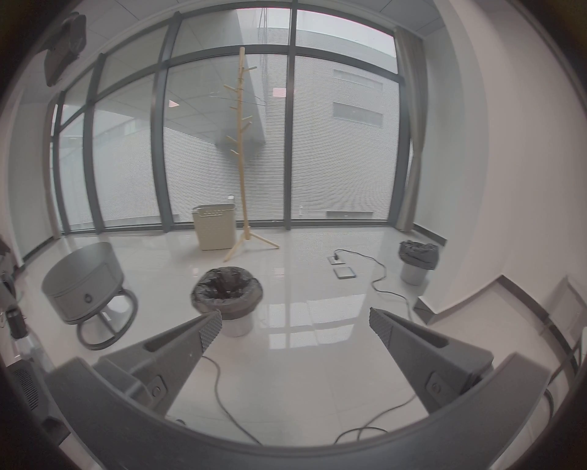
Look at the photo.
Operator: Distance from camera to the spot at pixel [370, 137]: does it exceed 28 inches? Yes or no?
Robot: yes
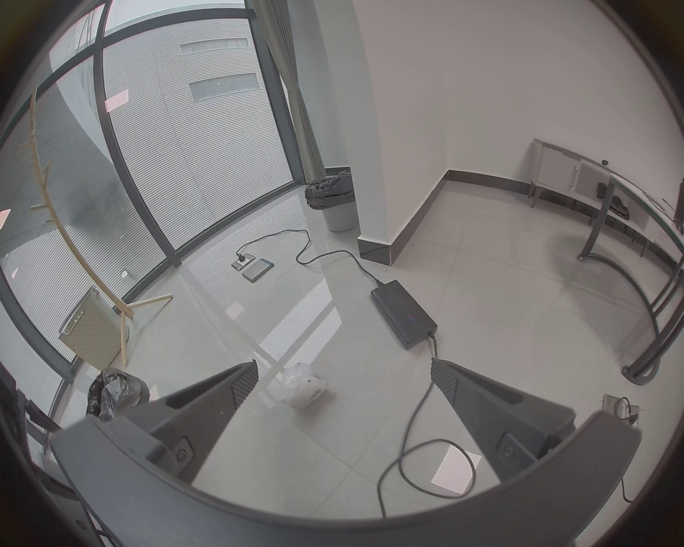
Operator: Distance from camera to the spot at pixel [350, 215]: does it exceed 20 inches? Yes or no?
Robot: yes
